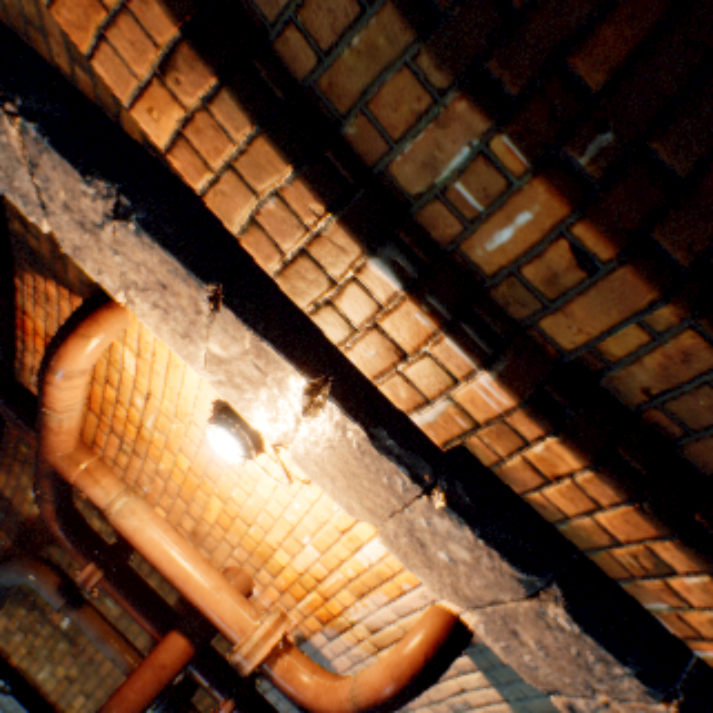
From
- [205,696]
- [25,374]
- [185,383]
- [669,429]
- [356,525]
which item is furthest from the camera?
[205,696]

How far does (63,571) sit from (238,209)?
420cm

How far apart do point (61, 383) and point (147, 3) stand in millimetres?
2258

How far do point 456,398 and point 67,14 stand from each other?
1078 millimetres

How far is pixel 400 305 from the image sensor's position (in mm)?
1352

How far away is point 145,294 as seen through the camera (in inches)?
90.0

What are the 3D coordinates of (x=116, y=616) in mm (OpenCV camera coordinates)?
(-1771, 1925, 5095)

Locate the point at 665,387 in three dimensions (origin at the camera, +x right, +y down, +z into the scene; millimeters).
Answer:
(541, 58, 1267)

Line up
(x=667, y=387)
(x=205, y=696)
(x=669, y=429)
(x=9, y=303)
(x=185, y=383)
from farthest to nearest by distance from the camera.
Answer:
(x=205, y=696), (x=9, y=303), (x=185, y=383), (x=669, y=429), (x=667, y=387)

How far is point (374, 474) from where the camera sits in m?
1.99

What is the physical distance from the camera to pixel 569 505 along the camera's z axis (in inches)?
59.1

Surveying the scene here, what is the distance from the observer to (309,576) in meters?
3.58

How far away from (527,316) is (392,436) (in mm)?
636

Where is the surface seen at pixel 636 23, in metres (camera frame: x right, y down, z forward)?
(0.41, -0.49, 1.09)

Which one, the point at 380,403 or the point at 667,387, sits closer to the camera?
the point at 667,387

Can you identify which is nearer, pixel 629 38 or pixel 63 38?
pixel 629 38

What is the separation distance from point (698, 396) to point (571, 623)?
81 centimetres

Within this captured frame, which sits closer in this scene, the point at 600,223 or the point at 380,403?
the point at 600,223

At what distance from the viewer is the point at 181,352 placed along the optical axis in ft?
8.04

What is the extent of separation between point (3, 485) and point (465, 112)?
5.11 meters

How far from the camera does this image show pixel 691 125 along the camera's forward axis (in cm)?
109

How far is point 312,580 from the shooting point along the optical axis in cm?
359

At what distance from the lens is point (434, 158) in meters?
1.20
